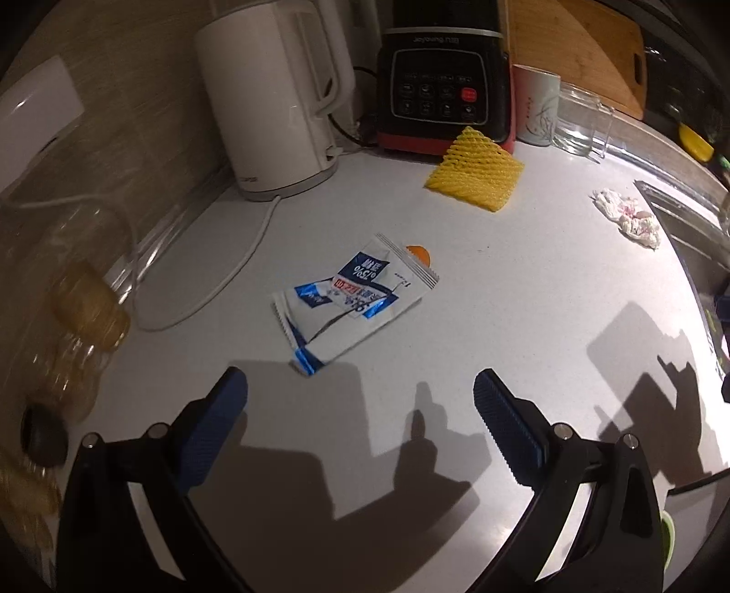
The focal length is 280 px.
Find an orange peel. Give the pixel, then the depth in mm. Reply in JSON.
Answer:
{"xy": [419, 252], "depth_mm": 226}

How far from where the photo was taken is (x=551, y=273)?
0.654 feet

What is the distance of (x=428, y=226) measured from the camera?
255mm

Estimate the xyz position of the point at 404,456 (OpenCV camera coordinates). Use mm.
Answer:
(25, 89, 139)

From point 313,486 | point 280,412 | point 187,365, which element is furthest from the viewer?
point 187,365

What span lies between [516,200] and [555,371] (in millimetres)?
200

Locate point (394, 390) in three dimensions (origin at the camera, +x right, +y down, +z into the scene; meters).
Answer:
(0.021, 0.057, 0.165)

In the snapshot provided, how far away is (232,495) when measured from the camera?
131 mm

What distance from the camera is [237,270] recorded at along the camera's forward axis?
253 millimetres

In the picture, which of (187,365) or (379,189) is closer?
(187,365)

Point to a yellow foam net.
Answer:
(474, 173)

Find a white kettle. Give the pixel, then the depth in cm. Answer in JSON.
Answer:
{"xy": [273, 105], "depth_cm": 24.3}

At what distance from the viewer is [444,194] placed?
286 mm

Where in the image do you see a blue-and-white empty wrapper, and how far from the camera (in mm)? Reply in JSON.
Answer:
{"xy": [353, 299], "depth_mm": 197}

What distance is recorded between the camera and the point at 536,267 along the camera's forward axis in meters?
0.21

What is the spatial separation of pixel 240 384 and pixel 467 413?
12.5 cm

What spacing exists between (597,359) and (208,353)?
0.982ft

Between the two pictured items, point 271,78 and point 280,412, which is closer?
point 280,412

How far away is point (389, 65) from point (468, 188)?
0.636 feet

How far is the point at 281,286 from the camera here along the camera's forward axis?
23.3cm

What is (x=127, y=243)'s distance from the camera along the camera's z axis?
26.3cm
